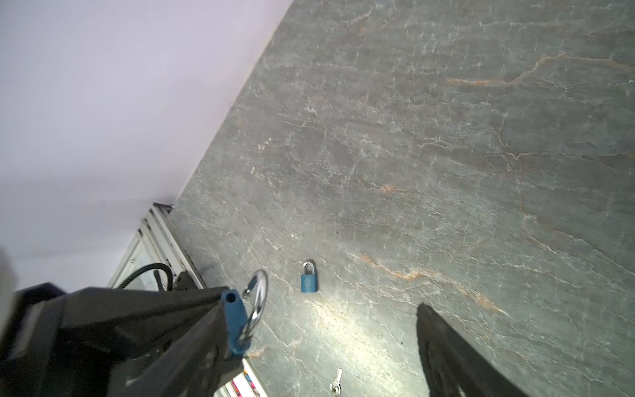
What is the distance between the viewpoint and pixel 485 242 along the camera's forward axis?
26.2 cm

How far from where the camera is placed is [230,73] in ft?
1.81

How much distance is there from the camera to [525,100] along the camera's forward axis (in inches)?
10.79

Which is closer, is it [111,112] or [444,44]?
[444,44]

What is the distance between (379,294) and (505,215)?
6.90 inches

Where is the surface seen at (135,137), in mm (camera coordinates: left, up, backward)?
(407, 109, -485)

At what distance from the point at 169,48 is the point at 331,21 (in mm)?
332

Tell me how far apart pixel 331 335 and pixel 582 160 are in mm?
357

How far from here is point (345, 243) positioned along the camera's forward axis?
33.6 centimetres

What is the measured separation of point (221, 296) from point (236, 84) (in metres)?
0.56

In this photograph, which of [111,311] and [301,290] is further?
[301,290]

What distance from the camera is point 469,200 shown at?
27.8cm

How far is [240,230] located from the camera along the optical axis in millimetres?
436

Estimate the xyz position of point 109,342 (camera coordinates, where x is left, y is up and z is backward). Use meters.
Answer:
(0.113, -0.076, -0.119)

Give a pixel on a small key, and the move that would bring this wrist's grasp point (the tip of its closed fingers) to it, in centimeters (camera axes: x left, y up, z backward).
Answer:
[336, 379], offset (-2.2, -18.9, -20.7)

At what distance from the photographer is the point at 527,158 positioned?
10.27 inches

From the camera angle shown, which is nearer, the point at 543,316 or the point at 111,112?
the point at 543,316

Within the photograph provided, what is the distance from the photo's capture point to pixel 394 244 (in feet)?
1.00
